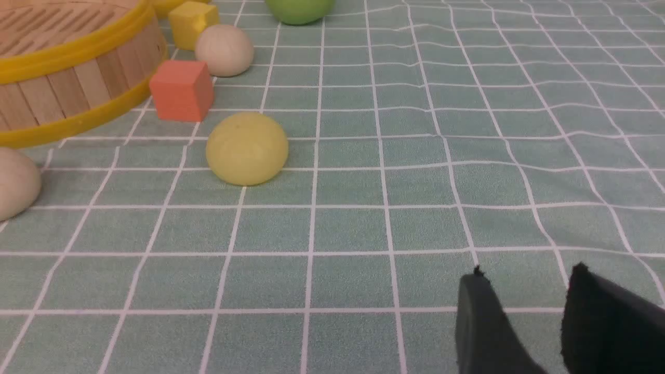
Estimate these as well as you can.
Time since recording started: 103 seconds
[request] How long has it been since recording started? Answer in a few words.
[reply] 103 seconds
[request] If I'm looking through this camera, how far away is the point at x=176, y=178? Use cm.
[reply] Around 32.8 cm
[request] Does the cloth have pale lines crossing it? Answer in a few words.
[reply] Yes, it has pale lines.
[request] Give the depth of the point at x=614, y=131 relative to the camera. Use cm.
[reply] Around 36.1 cm
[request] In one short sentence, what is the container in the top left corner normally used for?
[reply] It is used for holding things such as food.
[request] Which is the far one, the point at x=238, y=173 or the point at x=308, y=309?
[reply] The point at x=238, y=173
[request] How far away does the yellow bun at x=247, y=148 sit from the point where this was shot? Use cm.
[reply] Around 30.3 cm
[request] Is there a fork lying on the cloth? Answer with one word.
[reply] No
